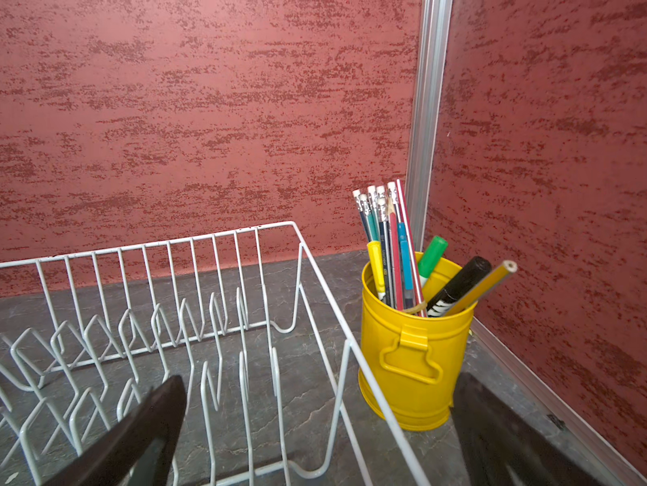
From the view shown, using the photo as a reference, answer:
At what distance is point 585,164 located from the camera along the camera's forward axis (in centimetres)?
26.6

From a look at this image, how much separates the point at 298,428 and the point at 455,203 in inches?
15.04

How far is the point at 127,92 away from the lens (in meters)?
0.372

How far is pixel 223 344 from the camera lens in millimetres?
327

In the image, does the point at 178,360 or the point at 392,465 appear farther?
the point at 178,360

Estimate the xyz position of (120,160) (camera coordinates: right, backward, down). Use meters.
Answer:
(-0.311, -0.403, -0.119)

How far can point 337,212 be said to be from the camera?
1.725ft

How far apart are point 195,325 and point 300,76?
0.375 metres

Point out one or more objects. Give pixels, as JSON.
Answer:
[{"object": "white wire dish rack", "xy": [166, 320]}]

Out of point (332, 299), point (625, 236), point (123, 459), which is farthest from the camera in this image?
point (625, 236)

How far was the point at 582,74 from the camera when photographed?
10.18 inches

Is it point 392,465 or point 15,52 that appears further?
point 15,52

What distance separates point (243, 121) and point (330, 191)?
0.186 m

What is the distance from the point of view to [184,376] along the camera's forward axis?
0.290 metres

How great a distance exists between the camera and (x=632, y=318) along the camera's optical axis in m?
0.248

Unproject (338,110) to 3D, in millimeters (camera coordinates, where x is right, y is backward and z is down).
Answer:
(24, -453, -208)

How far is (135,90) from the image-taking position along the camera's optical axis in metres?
0.373

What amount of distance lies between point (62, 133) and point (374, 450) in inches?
21.10
